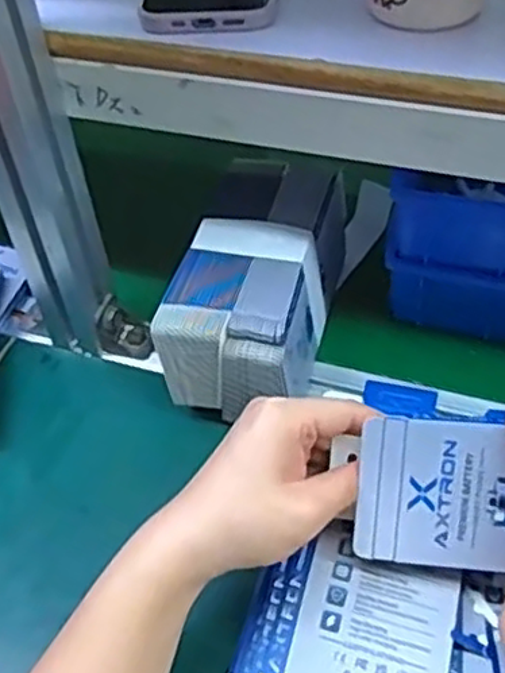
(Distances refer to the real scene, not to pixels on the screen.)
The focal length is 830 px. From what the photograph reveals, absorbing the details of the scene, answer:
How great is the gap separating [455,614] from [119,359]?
0.947 feet

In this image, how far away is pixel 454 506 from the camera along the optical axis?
41.7 cm

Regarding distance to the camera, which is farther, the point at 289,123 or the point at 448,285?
the point at 448,285

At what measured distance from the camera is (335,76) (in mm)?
408

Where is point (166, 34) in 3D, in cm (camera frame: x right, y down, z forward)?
(-4.6, -16.2, 43.5)

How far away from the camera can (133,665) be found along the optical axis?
382 millimetres

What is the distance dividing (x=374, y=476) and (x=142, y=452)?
186 mm

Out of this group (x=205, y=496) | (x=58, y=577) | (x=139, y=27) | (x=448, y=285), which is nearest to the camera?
(x=205, y=496)

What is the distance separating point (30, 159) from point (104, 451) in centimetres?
19.6

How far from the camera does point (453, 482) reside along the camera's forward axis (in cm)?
41.5

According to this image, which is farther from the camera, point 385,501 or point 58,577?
point 58,577

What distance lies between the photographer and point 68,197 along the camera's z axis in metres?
0.515

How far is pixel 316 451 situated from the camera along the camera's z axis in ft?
1.442

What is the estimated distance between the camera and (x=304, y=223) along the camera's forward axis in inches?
21.38

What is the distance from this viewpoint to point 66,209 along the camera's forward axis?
1.704 feet

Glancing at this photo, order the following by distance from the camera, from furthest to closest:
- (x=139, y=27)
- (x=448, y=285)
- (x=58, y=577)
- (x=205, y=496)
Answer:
(x=448, y=285)
(x=58, y=577)
(x=139, y=27)
(x=205, y=496)

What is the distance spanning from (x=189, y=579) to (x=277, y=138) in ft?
0.773

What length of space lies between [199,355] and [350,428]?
0.119 meters

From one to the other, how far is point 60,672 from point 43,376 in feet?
0.815

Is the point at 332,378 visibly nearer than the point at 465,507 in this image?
No

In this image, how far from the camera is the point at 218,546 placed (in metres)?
0.392

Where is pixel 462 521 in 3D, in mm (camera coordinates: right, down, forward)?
(105, 92, 418)

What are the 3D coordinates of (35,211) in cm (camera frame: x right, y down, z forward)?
(-13.3, -7.8, 50.5)
